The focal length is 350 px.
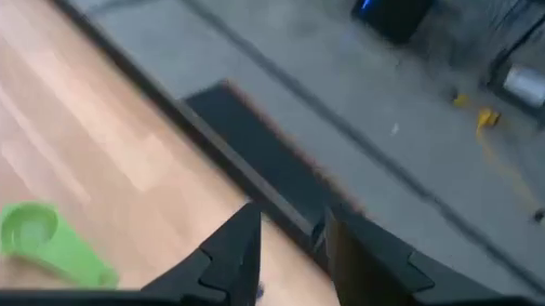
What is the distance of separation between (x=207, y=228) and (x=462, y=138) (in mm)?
2285

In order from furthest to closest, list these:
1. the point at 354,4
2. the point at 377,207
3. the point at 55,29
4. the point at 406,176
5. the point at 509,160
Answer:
1. the point at 354,4
2. the point at 509,160
3. the point at 406,176
4. the point at 377,207
5. the point at 55,29

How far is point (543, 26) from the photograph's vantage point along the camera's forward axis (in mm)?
3134

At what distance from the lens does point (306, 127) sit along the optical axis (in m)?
1.878

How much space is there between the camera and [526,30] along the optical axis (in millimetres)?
3048

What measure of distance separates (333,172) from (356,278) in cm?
170.4

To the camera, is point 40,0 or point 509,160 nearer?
point 40,0

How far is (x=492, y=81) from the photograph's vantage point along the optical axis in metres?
2.805

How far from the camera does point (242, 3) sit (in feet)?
7.814

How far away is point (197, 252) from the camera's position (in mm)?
67

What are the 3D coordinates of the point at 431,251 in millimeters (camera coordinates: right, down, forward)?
(746, 461, 1668)

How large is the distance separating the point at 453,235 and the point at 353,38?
151.2 cm

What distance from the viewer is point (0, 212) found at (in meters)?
0.364

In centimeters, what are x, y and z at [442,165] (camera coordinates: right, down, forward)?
(98.7, 7.5, 207.3)

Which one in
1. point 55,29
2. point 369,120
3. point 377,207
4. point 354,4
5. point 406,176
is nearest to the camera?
point 55,29

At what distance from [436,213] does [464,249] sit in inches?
8.11

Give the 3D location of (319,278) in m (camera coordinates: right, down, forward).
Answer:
(0.058, 0.155, 0.436)

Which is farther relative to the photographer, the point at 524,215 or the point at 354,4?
the point at 354,4

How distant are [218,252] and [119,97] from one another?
1.640 feet

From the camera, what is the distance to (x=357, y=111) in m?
2.108

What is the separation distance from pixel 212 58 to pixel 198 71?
0.492 ft

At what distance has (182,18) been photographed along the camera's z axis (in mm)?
2067

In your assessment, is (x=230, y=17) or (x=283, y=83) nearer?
(x=283, y=83)
